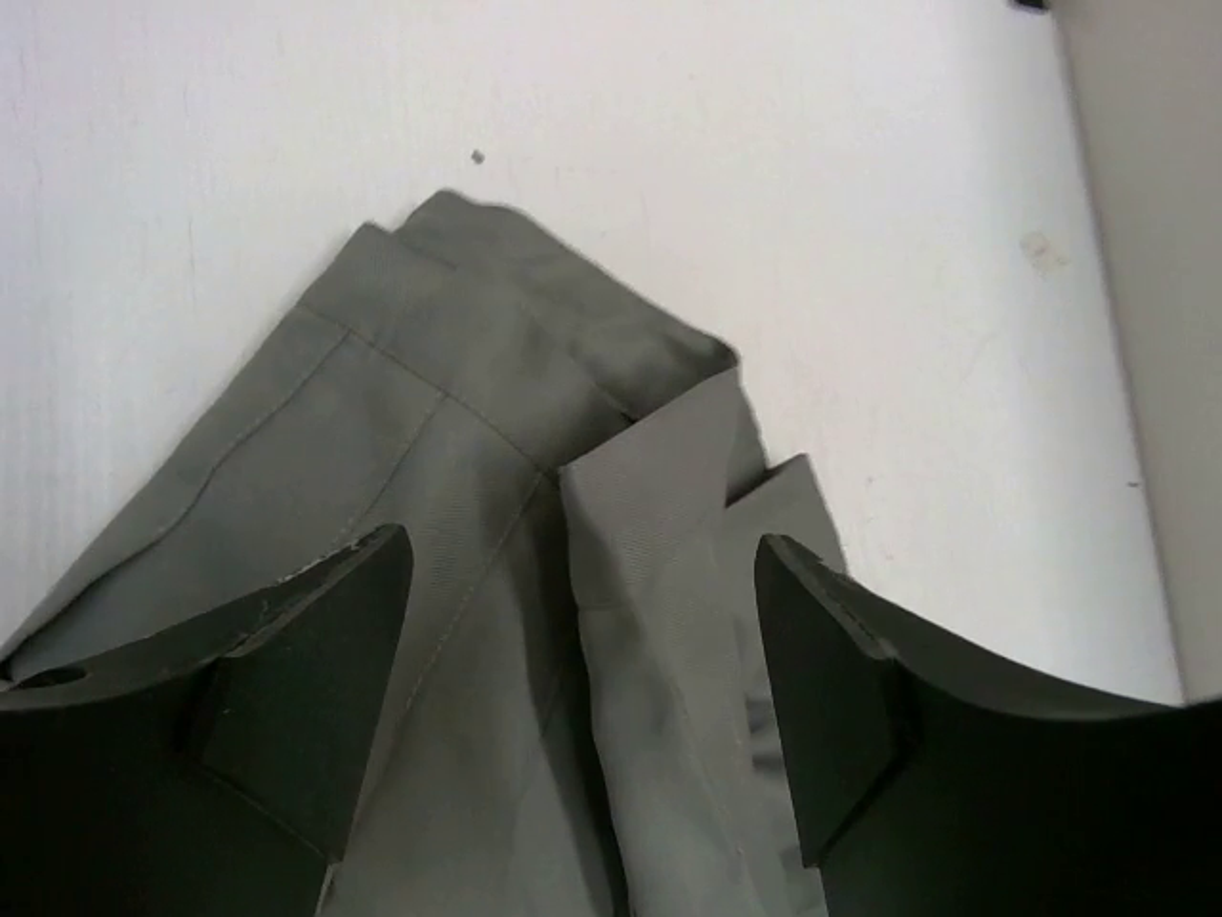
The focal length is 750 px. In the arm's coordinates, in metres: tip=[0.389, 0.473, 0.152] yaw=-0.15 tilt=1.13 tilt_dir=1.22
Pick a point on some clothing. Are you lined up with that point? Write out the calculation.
Clothing: at (464, 386)
Where the gripper would land if lowered vertically: (454, 580)
Offset right in the picture ≈ 0.000 m
Offset up in the picture ≈ 0.070 m
Picture right, in the arm's axes = (cos(yaw), sin(yaw)) = (cos(-0.15), sin(-0.15)) = (0.989, -0.149)
Picture up, in the arm's axes = (-sin(yaw), cos(yaw)) = (0.149, 0.989)
Move = offset right × picture right + offset up × picture up = 0.000 × (0.989, -0.149) + 0.070 × (0.149, 0.989) = (0.010, 0.069) m
Target = tip + move = (0.389, 0.473) + (0.010, 0.069) = (0.399, 0.542) m
Distance to move = √(0.010² + 0.069²) = 0.070 m
Lined up (within 0.02 m)? 0.070 ≥ 0.02, so no
